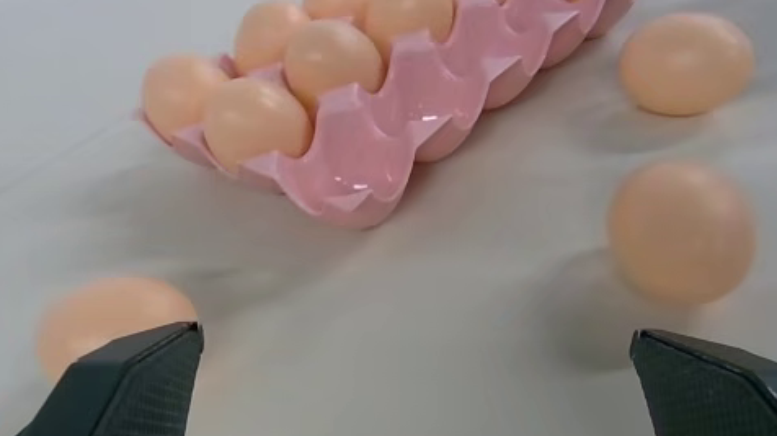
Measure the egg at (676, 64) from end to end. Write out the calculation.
Real size ≈ 4.7 cm
Edges: (621, 64), (754, 64)
Size in pixels = 754 - 621 = 133 px
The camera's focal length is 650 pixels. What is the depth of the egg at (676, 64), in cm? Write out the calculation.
Distance = focal length * real size / size in pixels = 650 * 4.7 / 133 = 23.0 cm
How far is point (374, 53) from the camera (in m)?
0.253
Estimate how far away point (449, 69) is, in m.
0.257
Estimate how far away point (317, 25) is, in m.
0.248
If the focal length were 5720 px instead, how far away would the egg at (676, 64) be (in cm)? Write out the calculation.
Distance = focal length * real size / size in pixels = 5720 * 4.7 / 133 = 202.1 cm
